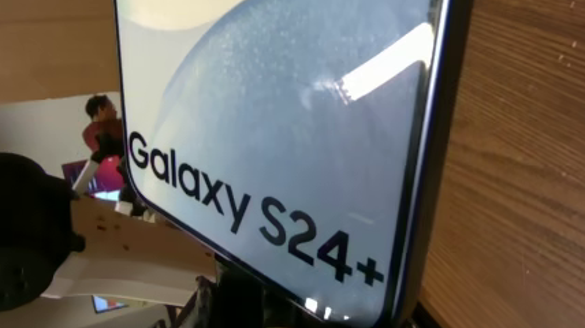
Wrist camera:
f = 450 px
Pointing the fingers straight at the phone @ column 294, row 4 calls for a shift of 4 millimeters to the right and 63 millimeters up.
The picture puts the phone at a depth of 64 millimeters.
